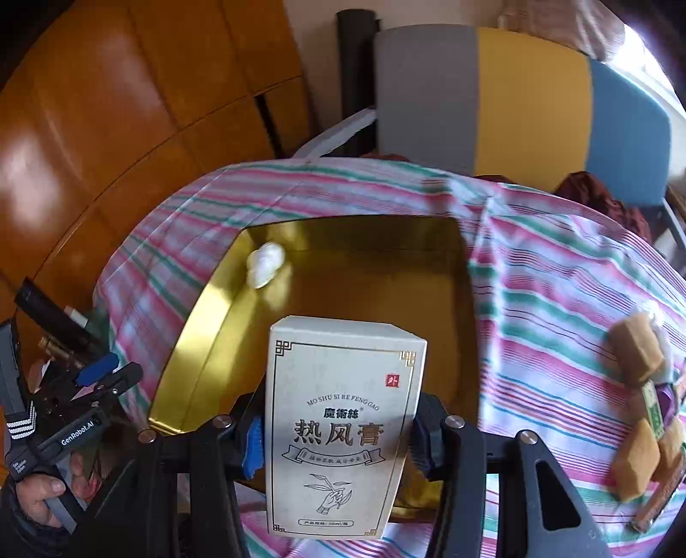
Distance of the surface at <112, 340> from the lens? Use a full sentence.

The surface at <112, 340> lies at roughly 33.5 centimeters from the camera.

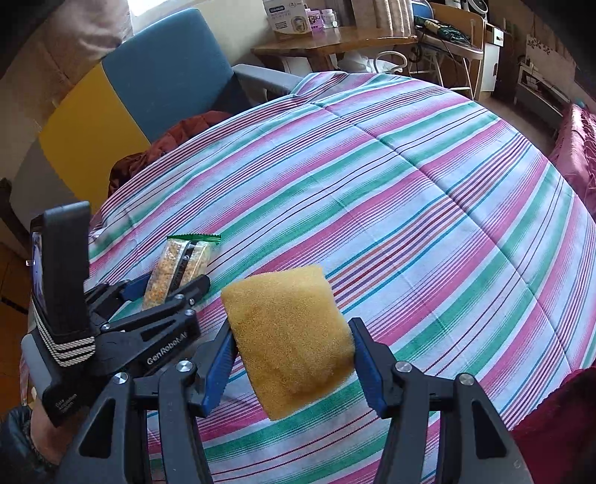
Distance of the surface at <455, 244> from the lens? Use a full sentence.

The surface at <455, 244> lies at roughly 15.9 centimeters from the camera.

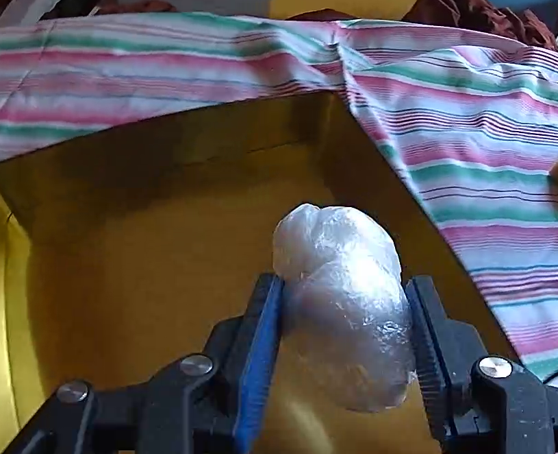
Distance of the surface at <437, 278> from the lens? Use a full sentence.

The surface at <437, 278> lies at roughly 24.1 centimeters from the camera.

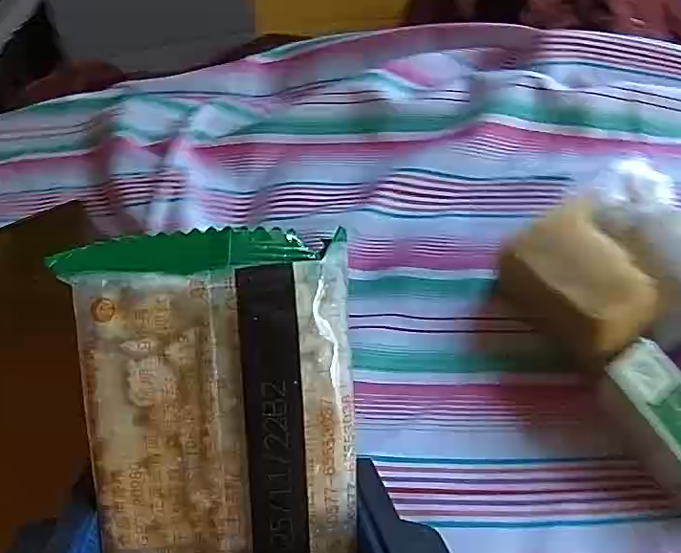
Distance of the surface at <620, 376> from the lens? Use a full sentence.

The surface at <620, 376> lies at roughly 24.6 centimeters from the camera.

